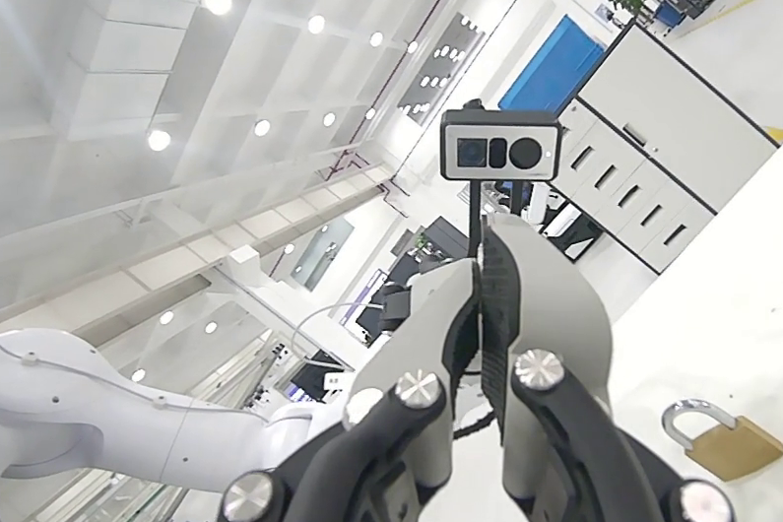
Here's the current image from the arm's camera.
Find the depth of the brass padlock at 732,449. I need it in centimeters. 26.5 cm, roughly.
